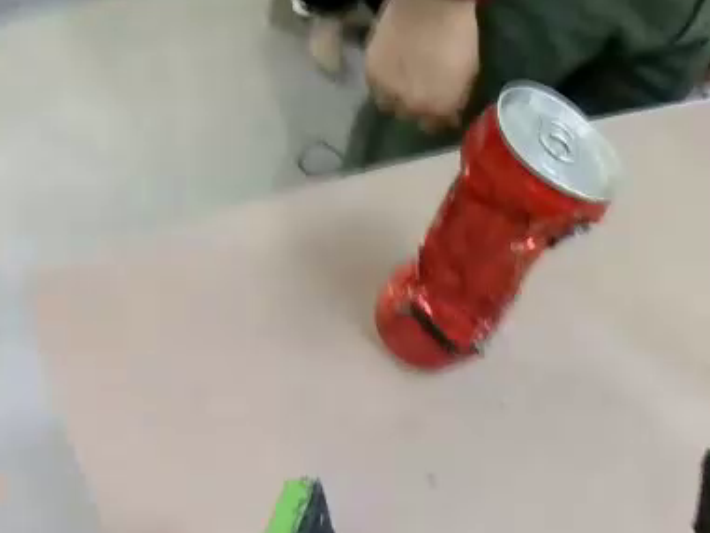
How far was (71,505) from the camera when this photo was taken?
949 mm

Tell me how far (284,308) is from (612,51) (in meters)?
0.468

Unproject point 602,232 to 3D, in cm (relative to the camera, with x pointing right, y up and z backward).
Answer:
(14.1, 2.1, -36.9)

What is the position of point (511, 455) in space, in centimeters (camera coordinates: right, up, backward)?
(7.1, -8.5, -29.2)

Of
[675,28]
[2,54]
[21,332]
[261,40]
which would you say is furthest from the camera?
[261,40]

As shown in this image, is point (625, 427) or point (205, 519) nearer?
point (205, 519)

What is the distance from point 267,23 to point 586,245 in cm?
131.7

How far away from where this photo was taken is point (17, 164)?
1177mm

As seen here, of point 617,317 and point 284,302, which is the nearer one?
point 284,302

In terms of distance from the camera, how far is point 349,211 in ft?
1.057

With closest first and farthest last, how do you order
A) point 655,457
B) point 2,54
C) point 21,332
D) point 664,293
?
point 655,457
point 664,293
point 21,332
point 2,54

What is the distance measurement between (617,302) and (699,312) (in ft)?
0.214

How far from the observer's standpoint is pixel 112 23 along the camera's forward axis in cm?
137.7

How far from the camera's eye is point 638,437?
12.44 inches

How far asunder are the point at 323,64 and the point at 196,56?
28.5 cm

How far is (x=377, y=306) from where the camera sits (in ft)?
0.980

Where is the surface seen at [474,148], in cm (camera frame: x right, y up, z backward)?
(3.9, 4.0, -22.1)

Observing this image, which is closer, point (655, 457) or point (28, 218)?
point (655, 457)

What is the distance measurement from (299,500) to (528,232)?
0.125 meters

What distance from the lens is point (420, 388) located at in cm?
29.3

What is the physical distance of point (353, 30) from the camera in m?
1.547

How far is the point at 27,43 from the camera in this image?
129.3 centimetres

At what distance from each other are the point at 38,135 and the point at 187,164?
310 mm
